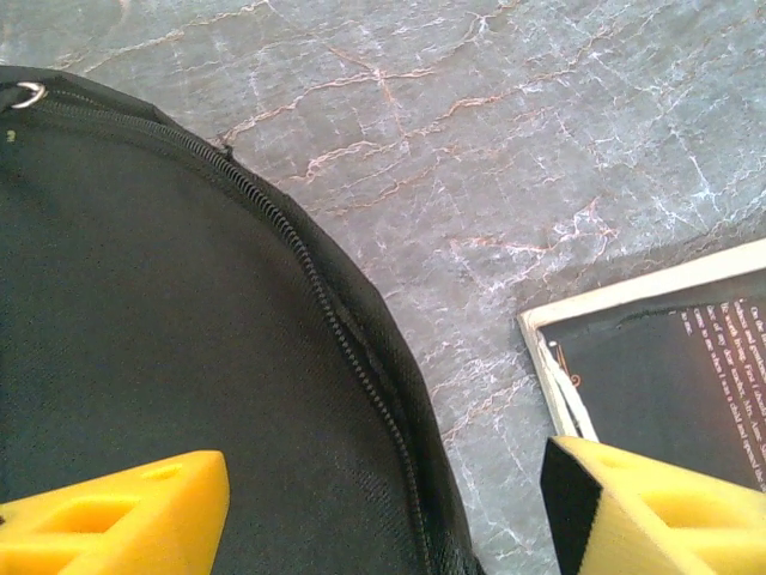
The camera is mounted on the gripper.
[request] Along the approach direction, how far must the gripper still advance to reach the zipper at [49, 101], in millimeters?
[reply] 105 millimeters forward.
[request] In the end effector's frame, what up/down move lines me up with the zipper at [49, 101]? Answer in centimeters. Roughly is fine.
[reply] Move the gripper 6 centimeters up.
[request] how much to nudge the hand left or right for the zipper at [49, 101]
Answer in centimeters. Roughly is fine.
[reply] It's 12 centimeters left.
